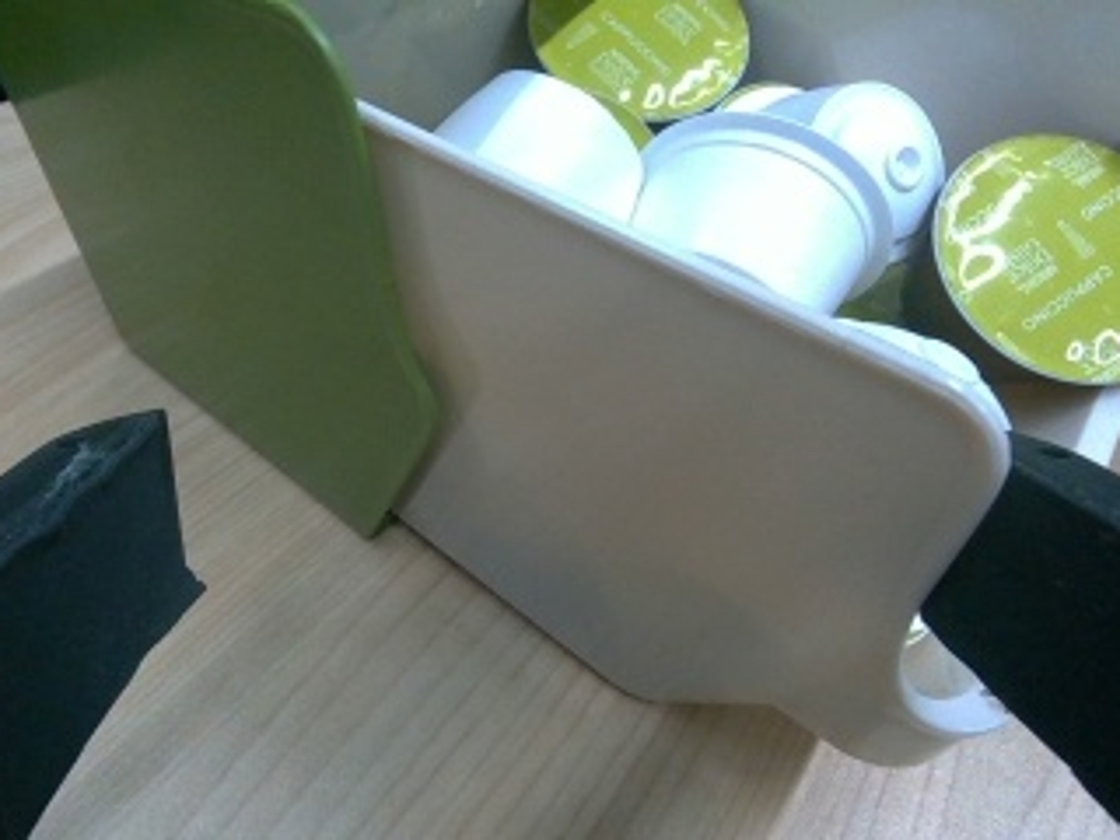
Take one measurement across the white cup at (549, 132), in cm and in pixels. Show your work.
Physical span ≈ 4.0 cm
Edges: (475, 97), (642, 177)
Apparent span = √((642 - 475)² + (177 - 97)²) = 185 px
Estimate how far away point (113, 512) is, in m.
0.07
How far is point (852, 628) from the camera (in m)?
0.09
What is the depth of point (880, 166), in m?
0.16
